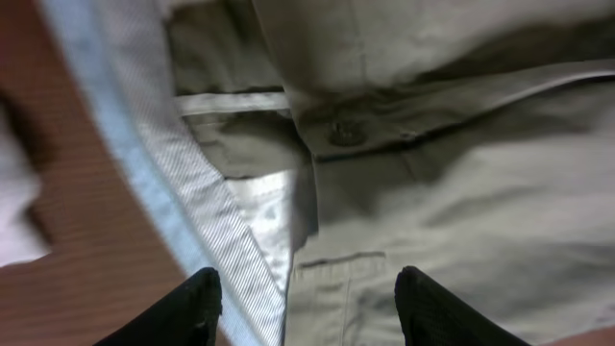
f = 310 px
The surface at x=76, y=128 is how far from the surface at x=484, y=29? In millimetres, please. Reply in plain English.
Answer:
distance from the surface at x=484, y=29 to the surface at x=76, y=128 is roughly 191 millimetres
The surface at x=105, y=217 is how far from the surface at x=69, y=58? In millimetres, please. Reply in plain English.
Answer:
distance from the surface at x=69, y=58 to the surface at x=105, y=217 is roughly 73 millimetres
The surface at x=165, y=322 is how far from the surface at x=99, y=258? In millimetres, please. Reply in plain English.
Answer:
distance from the surface at x=99, y=258 to the surface at x=165, y=322 is roughly 126 millimetres
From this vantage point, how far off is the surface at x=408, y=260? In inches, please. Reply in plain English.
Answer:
The surface at x=408, y=260 has a depth from the camera of 7.3 inches.
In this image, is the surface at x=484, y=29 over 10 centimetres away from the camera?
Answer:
yep
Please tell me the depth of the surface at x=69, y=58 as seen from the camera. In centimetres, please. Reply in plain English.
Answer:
The distance from the camera to the surface at x=69, y=58 is 12.4 centimetres.
